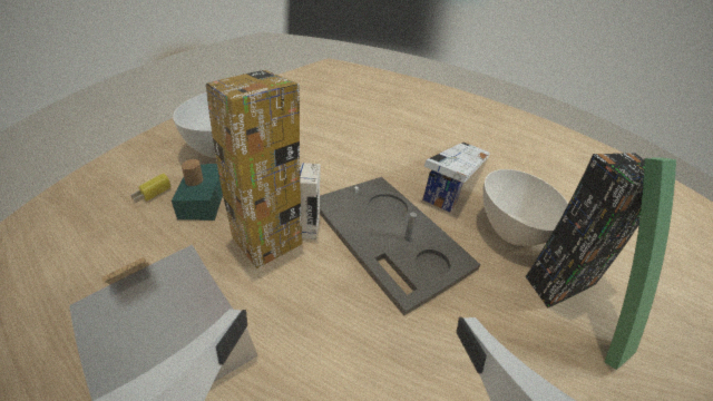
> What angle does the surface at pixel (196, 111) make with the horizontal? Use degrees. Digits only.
70
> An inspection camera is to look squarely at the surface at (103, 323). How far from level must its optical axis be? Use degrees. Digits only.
90
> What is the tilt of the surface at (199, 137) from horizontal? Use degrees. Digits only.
77
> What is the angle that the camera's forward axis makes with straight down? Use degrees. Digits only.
52
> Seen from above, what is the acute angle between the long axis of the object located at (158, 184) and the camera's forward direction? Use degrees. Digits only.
31
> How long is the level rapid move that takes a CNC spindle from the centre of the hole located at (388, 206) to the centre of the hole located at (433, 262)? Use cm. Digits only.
10
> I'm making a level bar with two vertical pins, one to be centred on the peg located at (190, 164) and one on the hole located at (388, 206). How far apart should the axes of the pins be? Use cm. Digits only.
24
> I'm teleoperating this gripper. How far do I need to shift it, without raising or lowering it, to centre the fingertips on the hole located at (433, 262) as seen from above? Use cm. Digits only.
17
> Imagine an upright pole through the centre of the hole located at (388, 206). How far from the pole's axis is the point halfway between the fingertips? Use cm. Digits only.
23
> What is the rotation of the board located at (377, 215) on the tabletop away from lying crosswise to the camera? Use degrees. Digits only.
57
